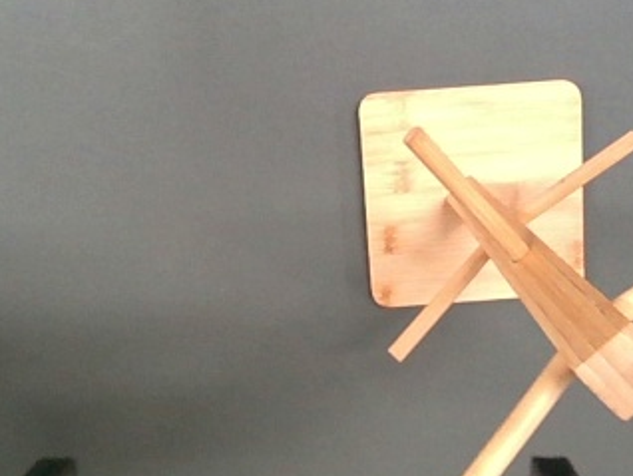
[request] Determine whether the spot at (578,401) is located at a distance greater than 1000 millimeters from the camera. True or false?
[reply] False.
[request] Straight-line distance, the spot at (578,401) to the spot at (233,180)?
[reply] 321 millimeters.
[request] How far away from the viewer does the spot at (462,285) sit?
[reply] 442 millimeters.
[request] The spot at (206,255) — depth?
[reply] 591 millimeters.
